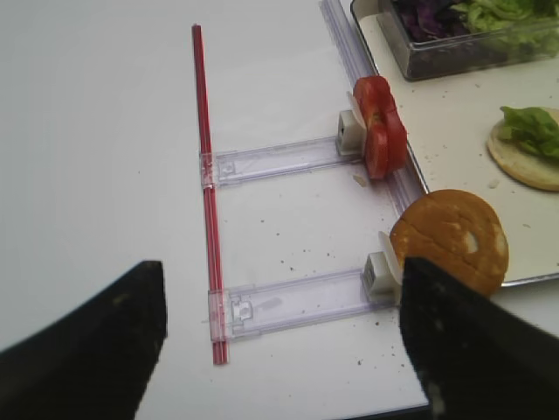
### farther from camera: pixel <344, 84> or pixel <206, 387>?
pixel <344, 84>

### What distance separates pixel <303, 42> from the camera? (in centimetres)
50.4cm

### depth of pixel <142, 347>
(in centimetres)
10.3cm

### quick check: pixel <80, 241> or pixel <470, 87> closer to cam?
pixel <80, 241>

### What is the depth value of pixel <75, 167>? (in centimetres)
42.4cm

